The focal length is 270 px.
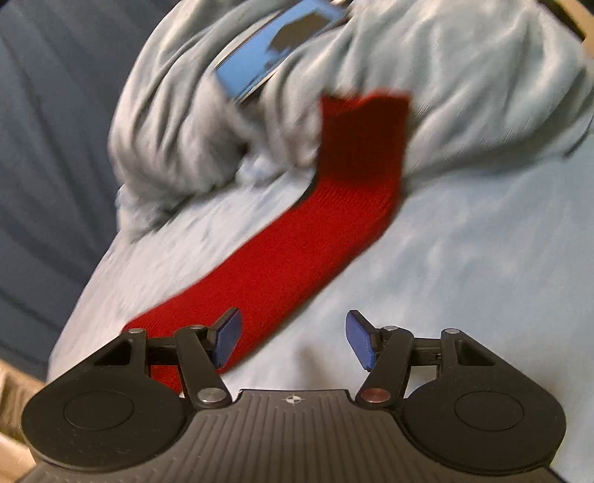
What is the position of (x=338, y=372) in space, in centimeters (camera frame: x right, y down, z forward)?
(2.6, 7.4, 15.3)

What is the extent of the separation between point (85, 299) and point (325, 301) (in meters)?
1.100

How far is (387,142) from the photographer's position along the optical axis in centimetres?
20.1

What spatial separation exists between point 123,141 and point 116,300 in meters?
0.370

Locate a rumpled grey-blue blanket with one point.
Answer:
(427, 74)

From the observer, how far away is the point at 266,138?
296mm

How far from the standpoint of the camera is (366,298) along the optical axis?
0.568ft

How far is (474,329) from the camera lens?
0.118m

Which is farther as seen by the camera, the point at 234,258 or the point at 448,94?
the point at 234,258

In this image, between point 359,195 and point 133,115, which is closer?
point 359,195

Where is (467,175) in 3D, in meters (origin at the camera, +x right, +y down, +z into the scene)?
(0.129, -0.054, 0.174)

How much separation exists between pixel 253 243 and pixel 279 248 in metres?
0.043

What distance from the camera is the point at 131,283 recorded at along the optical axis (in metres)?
0.541

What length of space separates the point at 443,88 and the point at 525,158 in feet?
0.269

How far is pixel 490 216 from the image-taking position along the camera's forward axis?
0.146 m

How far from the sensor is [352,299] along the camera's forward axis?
0.180 m

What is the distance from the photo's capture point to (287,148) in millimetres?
286

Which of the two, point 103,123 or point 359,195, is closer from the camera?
point 359,195
